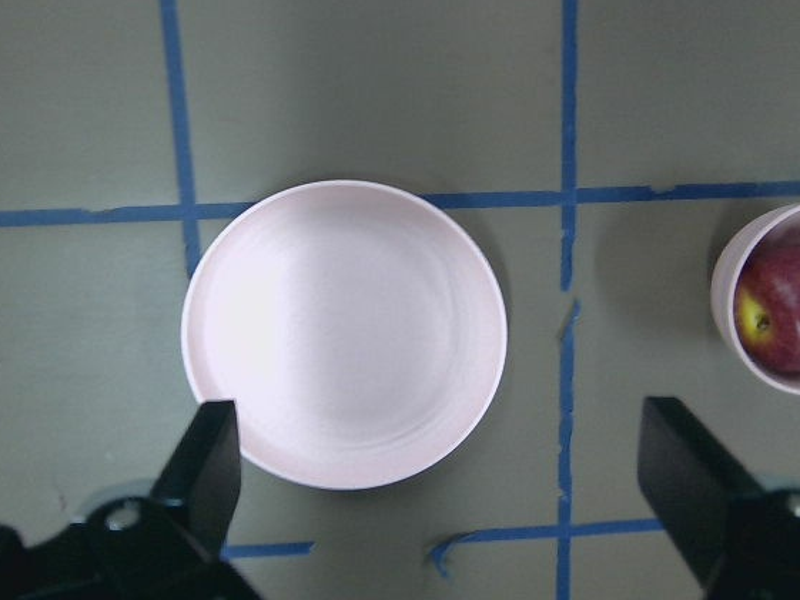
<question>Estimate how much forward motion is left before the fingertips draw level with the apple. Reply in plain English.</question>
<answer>Something like 23.0 cm.</answer>
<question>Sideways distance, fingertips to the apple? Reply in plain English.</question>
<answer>I'd say 21.2 cm to the right.</answer>
